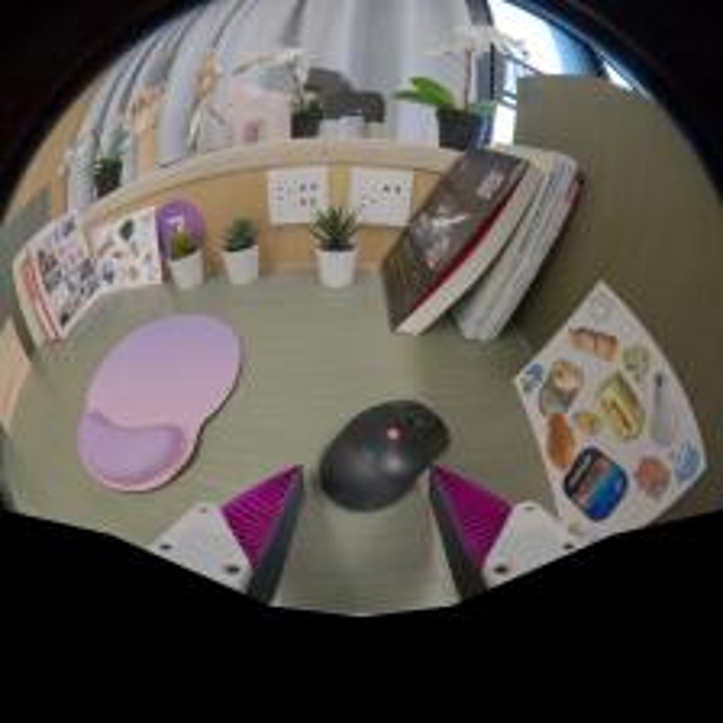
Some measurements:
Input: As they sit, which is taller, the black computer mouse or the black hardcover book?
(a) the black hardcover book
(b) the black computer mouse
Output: (a) the black hardcover book
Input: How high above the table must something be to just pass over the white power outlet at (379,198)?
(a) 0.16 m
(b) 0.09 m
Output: (a) 0.16 m
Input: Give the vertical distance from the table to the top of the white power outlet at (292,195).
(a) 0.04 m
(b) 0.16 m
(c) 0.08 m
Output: (b) 0.16 m
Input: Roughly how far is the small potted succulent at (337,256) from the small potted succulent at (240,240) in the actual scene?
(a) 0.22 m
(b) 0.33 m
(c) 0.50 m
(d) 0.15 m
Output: (d) 0.15 m
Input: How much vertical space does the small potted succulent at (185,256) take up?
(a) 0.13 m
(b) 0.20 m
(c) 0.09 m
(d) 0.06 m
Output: (c) 0.09 m
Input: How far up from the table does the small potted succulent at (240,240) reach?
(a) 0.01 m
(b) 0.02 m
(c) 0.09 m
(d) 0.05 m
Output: (c) 0.09 m
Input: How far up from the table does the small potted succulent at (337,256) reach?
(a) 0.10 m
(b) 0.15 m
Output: (a) 0.10 m
